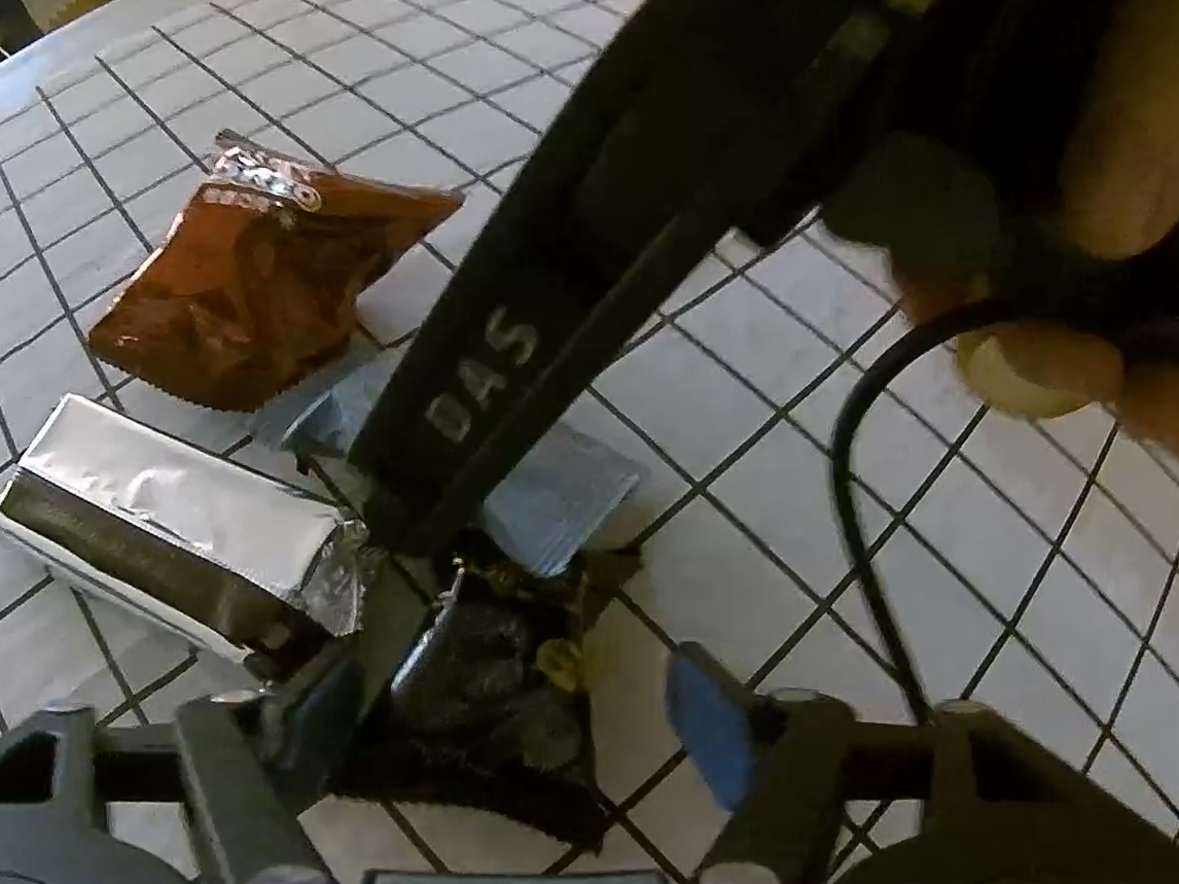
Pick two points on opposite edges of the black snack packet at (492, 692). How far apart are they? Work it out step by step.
Physical span ≈ 5.2 cm
Edges: (468, 806), (520, 568)
Apparent span = √((520 − 468)² + (806 − 568)²) = 244 px
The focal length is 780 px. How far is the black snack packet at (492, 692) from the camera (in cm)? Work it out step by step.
Distance = focal length × physical span ÷ apparent span = 780 × 5.2 ÷ 244 = 16.6 cm
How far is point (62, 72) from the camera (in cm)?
34.7
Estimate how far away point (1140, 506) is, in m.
0.209
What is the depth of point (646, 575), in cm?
19.9
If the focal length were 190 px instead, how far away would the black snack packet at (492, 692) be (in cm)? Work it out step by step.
Distance = focal length × physical span ÷ apparent span = 190 × 5.2 ÷ 244 = 4.0 cm
